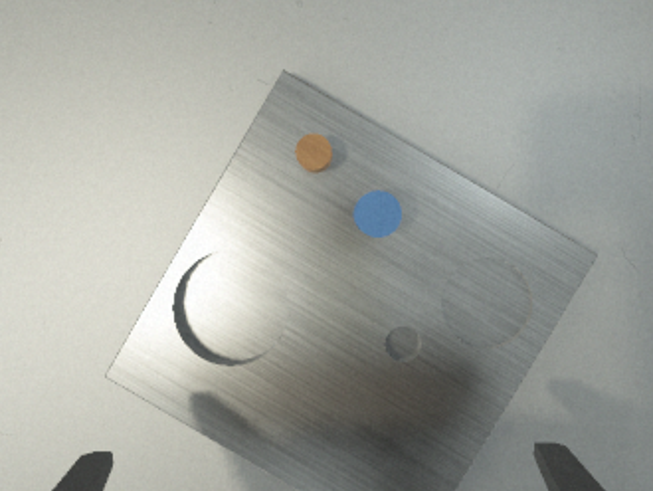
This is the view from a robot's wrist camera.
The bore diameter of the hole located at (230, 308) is 0.04 m.
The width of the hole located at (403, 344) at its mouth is 0.01 m.
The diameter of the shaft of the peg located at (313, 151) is 0.01 m.
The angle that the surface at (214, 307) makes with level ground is 0°.
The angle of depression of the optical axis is 87°.
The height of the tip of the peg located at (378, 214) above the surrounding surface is 0.02 m.
